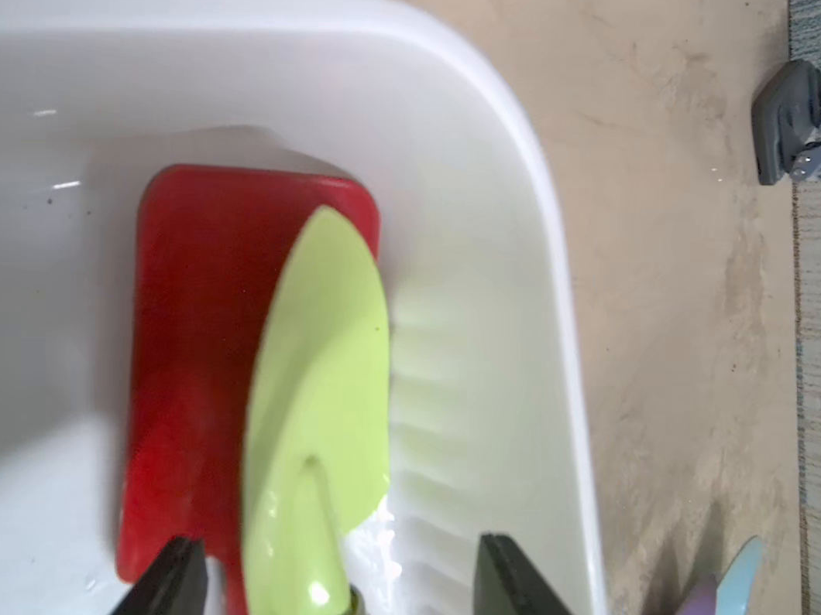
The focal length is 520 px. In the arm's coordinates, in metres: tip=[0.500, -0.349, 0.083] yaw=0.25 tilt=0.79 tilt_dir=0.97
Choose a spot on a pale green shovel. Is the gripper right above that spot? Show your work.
Pale green shovel: pixel (316, 380)
Where the gripper would land: (296, 527)
Gap right in the image: about 0.004 m
Gap up in the image: about 0.028 m
Image right, in the arm's axes = (cos(yaw), sin(yaw)) = (cos(0.25), sin(0.25)) = (0.969, 0.247)
Image up, in the arm's axes = (-sin(yaw), cos(yaw)) = (-0.247, 0.969)
Move = gap right * image right + gap up * image up = 0.004 * (0.969, 0.247) + 0.028 * (-0.247, 0.969) = (-0.003, 0.028) m
New position = tip + move = (0.500, -0.349) + (-0.003, 0.028) = (0.497, -0.321) m
Length of the move = sqrt((-0.003)^2 + 0.028^2) = 0.028 m
Lined up (within 0.02 m)? 0.028 >= 0.02, so no
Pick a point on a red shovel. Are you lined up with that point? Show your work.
Red shovel: pixel (187, 313)
Where the gripper would land: (296, 527)
Gap right in the image: about -0.017 m
Gap up in the image: about 0.042 m
Image right, in the arm's axes = (cos(yaw), sin(yaw)) = (cos(0.25), sin(0.25)) = (0.969, 0.247)
Image up, in the arm's axes = (-sin(yaw), cos(yaw)) = (-0.247, 0.969)
Move = gap right * image right + gap up * image up = -0.017 * (0.969, 0.247) + 0.042 * (-0.247, 0.969) = (-0.027, 0.036) m
New position = tip + move = (0.500, -0.349) + (-0.027, 0.036) = (0.473, -0.313) m
Length of the move = sqrt((-0.027)^2 + 0.036^2) = 0.045 m
Lined up (within 0.02 m)? 0.045 >= 0.02, so no
